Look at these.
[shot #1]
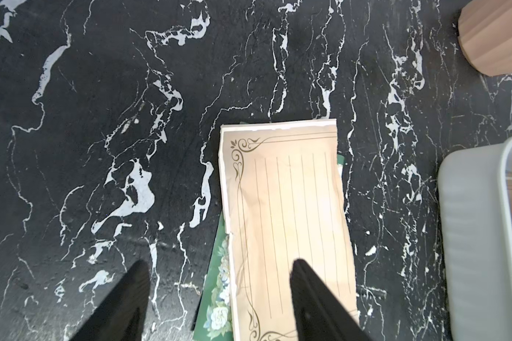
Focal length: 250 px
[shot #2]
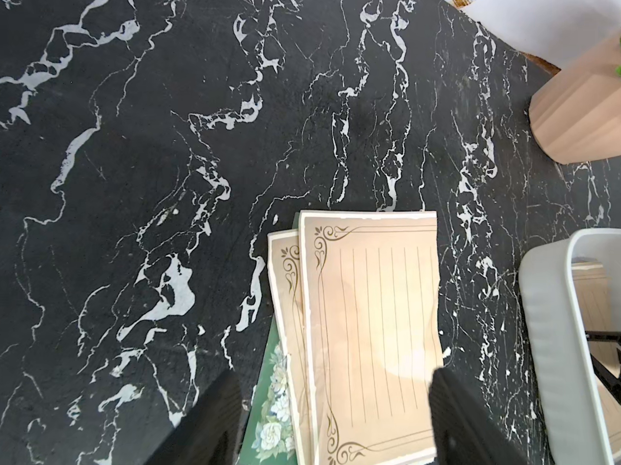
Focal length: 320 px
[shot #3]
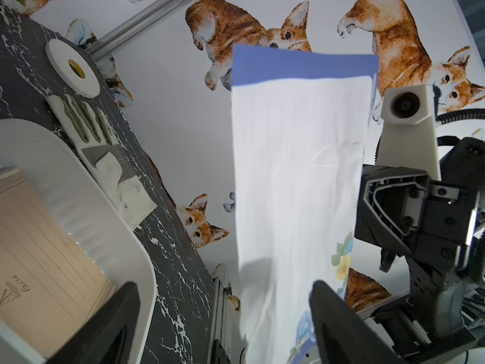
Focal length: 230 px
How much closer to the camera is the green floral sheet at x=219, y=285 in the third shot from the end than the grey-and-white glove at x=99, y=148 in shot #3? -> 22.9 cm
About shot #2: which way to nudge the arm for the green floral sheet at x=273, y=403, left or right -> left
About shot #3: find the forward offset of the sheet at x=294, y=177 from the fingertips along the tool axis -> 3.0 cm
